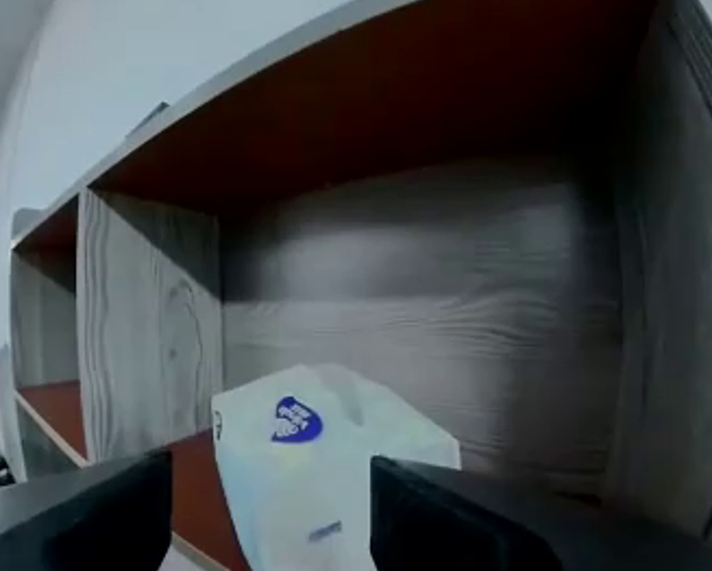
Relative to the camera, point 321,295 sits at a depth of 0.245 meters.
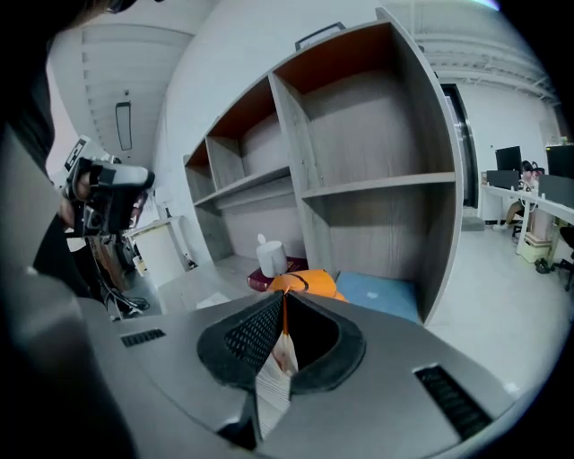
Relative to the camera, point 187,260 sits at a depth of 1.782 meters.
